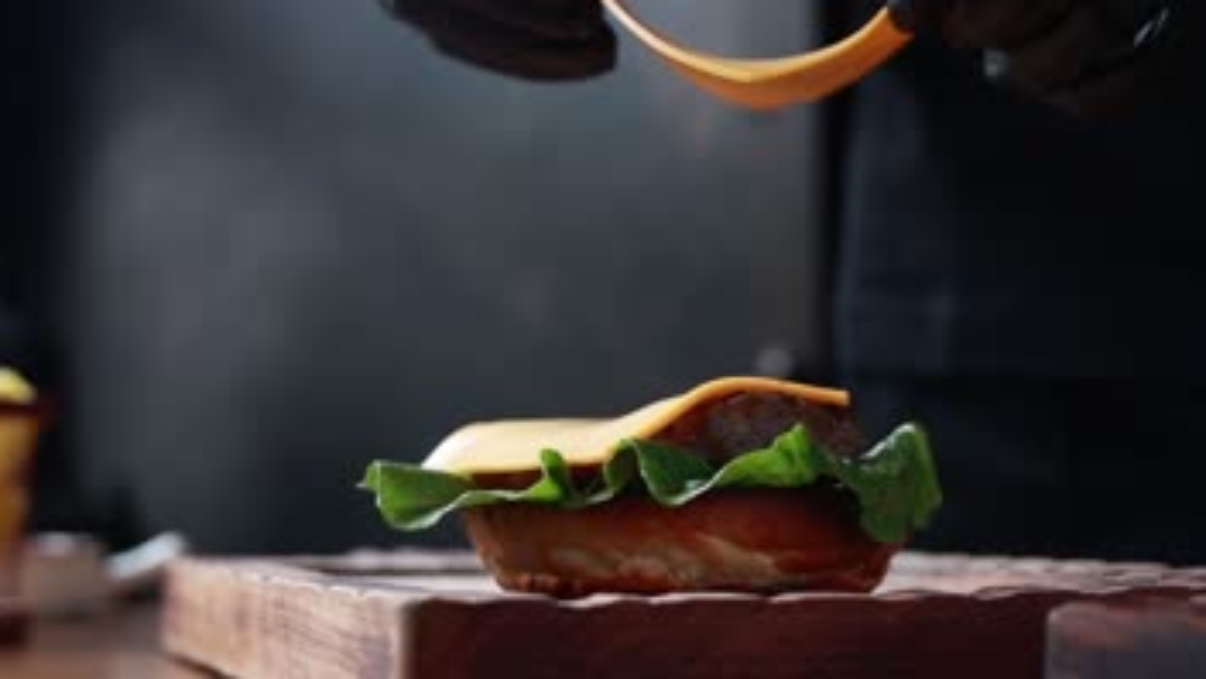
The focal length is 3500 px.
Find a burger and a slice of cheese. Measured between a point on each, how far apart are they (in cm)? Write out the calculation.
Burger: at (680, 495), depth ≈ 83.8 cm
Slice of cheese: at (594, 430), depth ≈ 86.9 cm
Offset in the image plane ≈ 2.5 cm
Depth offset = 86.9 − 83.8 = 3.1 cm
Distance = √(offset in the image plane² + depth offset²) = √(2.5² + 3.1²) = 4.0 cm
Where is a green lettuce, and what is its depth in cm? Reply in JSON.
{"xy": [683, 481], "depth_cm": 84.4}
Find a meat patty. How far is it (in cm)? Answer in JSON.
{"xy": [758, 426], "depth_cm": 86.8}
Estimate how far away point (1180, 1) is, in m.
0.957
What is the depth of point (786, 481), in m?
0.845
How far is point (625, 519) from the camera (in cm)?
84.8
